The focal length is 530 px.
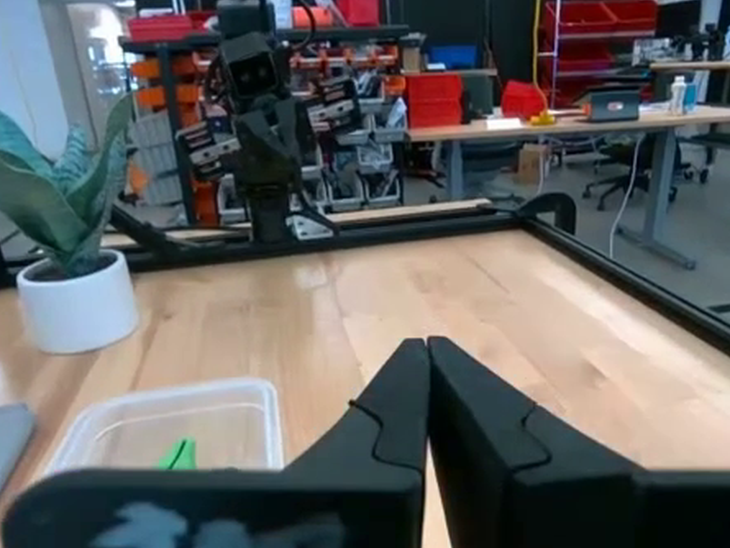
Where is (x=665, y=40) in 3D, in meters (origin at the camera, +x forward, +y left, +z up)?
(3.639, -2.101, 1.637)

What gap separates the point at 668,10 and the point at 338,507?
462.9cm

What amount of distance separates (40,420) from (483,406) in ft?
1.448

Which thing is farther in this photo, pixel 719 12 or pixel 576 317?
pixel 719 12

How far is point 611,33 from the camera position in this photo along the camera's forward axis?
11.952 feet

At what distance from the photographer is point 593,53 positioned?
3.668 meters

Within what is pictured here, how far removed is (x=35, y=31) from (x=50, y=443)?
482.2 cm

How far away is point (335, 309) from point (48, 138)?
15.269 feet

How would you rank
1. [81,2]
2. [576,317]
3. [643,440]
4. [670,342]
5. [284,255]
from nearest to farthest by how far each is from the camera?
1. [643,440]
2. [670,342]
3. [576,317]
4. [284,255]
5. [81,2]

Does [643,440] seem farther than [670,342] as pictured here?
No

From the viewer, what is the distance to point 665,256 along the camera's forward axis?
2717 mm

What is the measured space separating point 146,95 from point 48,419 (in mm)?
2429

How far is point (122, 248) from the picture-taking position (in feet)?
2.377

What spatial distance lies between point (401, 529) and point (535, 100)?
2666mm

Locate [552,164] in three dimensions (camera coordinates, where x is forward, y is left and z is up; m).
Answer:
(3.963, -1.408, 0.822)

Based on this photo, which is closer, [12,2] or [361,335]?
[361,335]

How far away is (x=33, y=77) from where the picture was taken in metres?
4.157

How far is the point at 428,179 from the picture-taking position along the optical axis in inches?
141.14

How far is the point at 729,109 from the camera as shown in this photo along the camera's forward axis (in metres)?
2.621

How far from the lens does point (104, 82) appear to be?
4402 millimetres

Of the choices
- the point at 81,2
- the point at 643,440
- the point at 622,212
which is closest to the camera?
the point at 643,440

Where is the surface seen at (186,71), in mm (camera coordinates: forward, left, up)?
(2334, 790, 895)

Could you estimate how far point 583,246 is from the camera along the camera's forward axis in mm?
658
